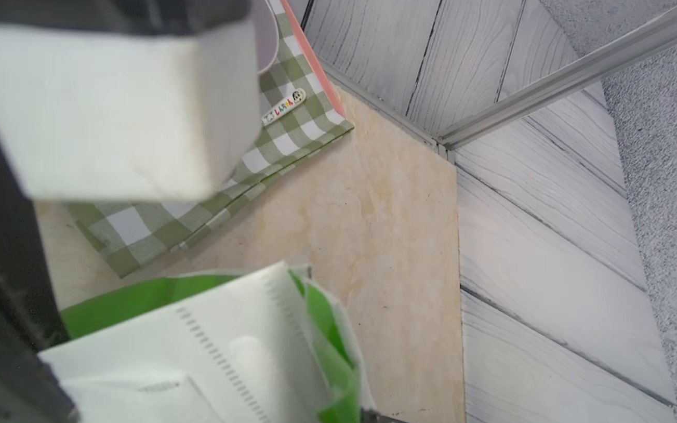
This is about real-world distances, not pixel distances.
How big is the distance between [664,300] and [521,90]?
323 millimetres

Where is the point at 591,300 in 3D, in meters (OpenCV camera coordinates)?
(0.334, 0.110, 0.442)

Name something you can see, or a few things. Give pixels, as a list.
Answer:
- bag (212, 375)

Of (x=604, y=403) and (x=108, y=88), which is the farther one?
(x=604, y=403)

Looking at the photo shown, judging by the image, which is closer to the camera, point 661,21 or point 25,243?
point 25,243

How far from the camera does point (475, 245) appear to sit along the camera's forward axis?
22.68 inches

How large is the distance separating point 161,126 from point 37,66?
15 millimetres

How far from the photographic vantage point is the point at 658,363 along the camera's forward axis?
37.9 centimetres

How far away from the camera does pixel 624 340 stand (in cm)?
40.6

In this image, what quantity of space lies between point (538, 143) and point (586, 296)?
22.9cm

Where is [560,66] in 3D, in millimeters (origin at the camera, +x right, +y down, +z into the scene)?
(333, -201, 511)

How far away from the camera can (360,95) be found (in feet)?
1.732

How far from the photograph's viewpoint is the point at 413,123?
0.597m

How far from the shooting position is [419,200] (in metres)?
0.542

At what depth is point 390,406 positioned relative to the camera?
16.27 inches

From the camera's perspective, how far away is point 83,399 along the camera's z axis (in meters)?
0.104

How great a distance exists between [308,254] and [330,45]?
0.289 m

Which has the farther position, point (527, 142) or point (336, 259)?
point (527, 142)
